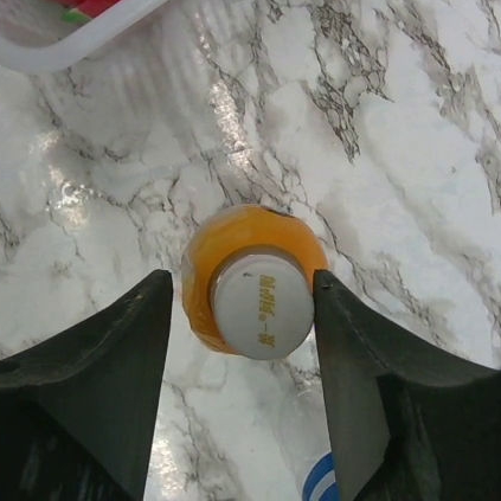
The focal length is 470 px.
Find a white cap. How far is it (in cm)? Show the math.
Location: (263, 308)
Edge pixels: (262, 254), (262, 359)
Apparent size = 359 - 254 = 105 px
Physical size ≈ 3.5 cm
Depth = focal length · physical size / apparent size = 470 · 3.5 / 105 = 15.7 cm
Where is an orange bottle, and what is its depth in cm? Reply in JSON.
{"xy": [252, 258], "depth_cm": 15.1}
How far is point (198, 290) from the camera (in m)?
0.174
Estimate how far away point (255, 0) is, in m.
0.354
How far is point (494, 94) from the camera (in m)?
0.366
